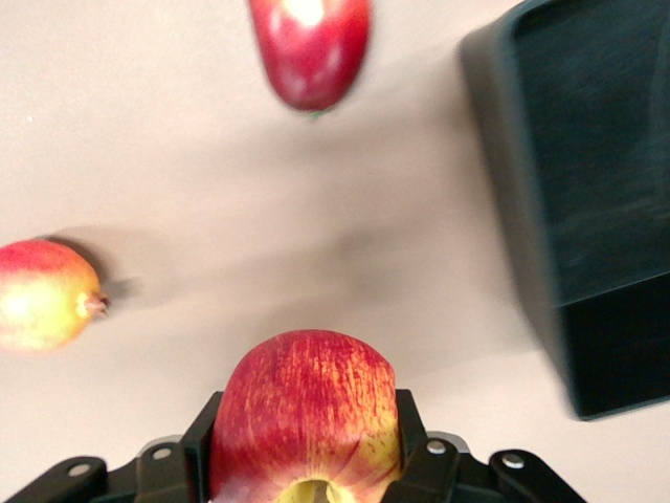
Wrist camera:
Where in the image do you see an oblong red-yellow mango, and how far from the camera (in mm)?
=> (311, 48), 201 millimeters
How far off is the round red-yellow fruit at (42, 294) from whoever took this picture? Report lengths in mm. Reply in plain English.
=> About 261 millimeters from the camera.
